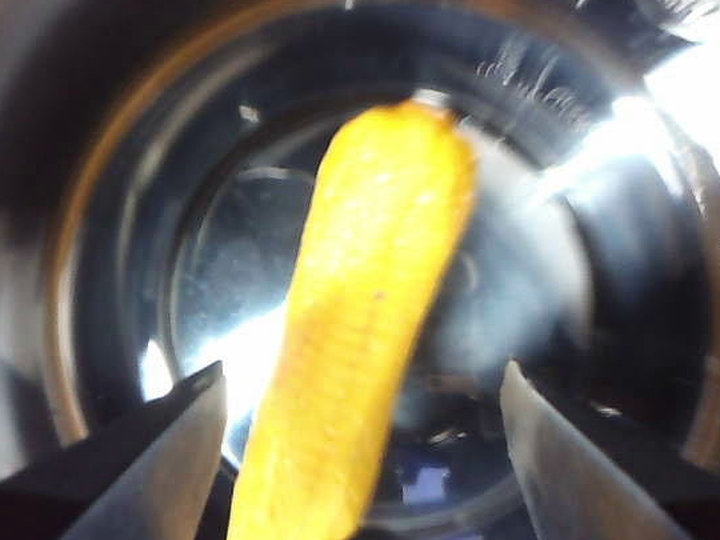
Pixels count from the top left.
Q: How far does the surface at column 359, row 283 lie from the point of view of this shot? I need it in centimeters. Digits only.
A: 14
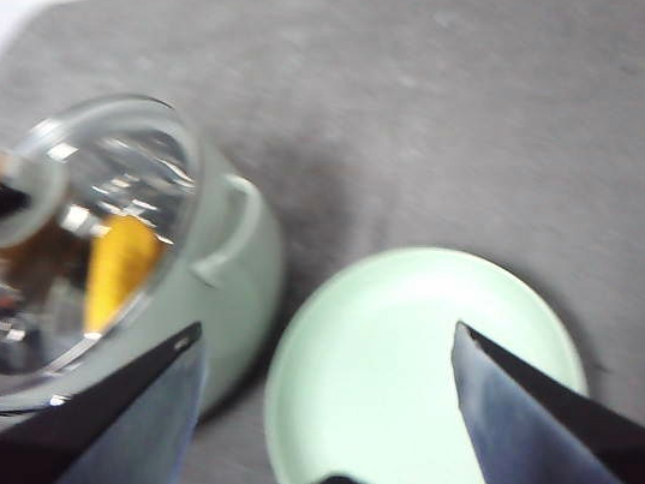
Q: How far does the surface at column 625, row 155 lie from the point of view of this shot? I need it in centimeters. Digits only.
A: 39
